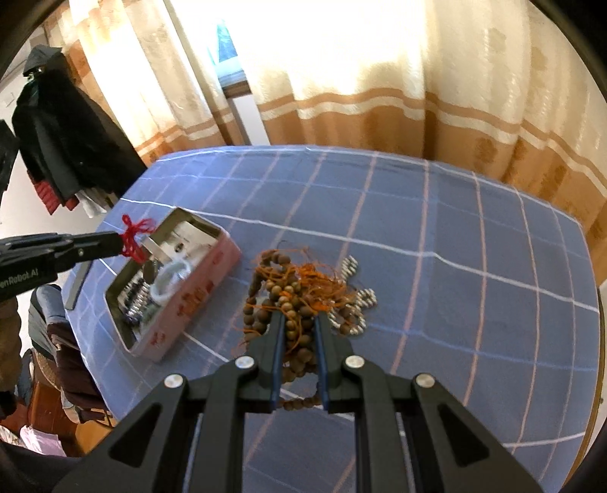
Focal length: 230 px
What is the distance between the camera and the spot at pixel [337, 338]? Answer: about 96 millimeters
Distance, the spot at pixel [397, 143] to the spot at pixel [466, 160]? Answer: about 237 millimeters
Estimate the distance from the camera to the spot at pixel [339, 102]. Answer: about 573 millimeters
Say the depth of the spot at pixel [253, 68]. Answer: about 548 millimeters
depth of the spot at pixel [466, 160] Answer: about 524 millimeters
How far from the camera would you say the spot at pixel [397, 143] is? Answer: about 651 millimeters
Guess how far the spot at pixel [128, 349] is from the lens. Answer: about 214 millimeters
